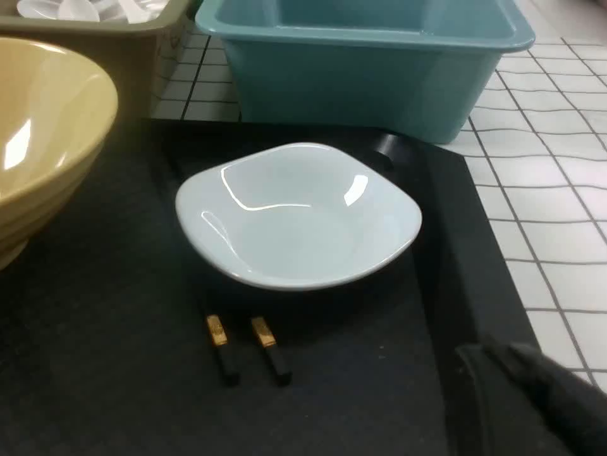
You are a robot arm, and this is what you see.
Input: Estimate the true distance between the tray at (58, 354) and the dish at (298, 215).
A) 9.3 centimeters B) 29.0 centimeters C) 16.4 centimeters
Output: C)
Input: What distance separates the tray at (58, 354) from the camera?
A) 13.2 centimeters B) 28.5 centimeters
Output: B)
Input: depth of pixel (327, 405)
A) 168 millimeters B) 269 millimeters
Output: B)
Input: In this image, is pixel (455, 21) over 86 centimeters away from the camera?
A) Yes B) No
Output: B)
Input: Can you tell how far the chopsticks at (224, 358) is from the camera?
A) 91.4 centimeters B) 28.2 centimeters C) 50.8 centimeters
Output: B)
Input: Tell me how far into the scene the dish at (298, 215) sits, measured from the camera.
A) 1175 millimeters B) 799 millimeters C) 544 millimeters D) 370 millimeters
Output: D)
